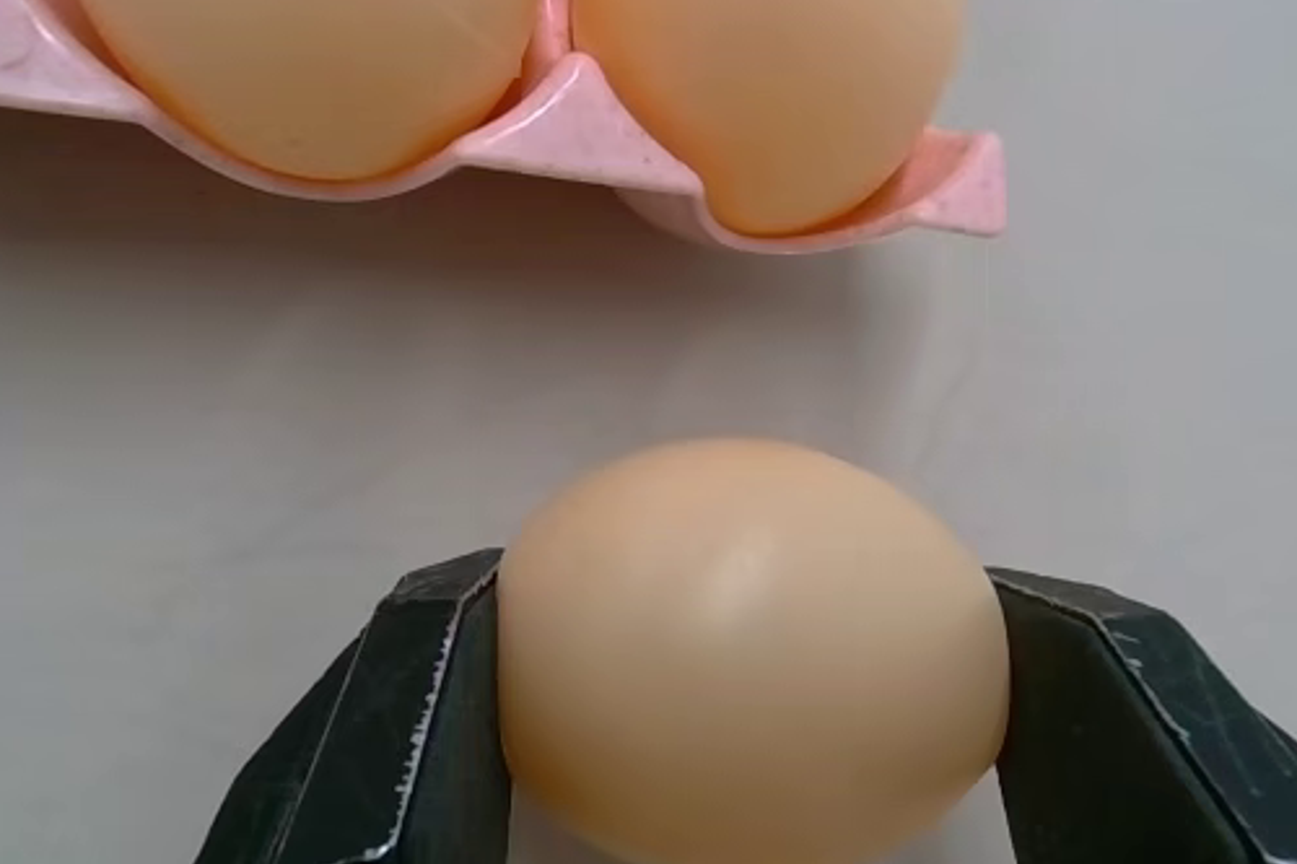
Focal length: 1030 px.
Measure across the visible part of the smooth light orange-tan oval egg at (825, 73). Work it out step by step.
Real size ≈ 3.4 cm
Edges: (608, 73), (950, 73)
Size in the image = 950 − 608 = 342 px
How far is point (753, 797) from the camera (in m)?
0.080
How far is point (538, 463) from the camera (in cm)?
11.4
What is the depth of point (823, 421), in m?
0.126
